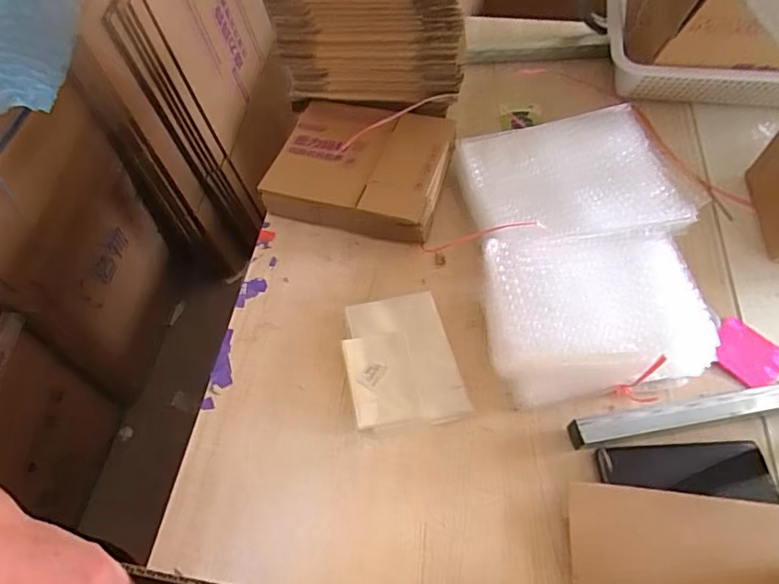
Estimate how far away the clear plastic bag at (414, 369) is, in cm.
62.9
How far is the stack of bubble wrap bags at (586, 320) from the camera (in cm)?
60.1
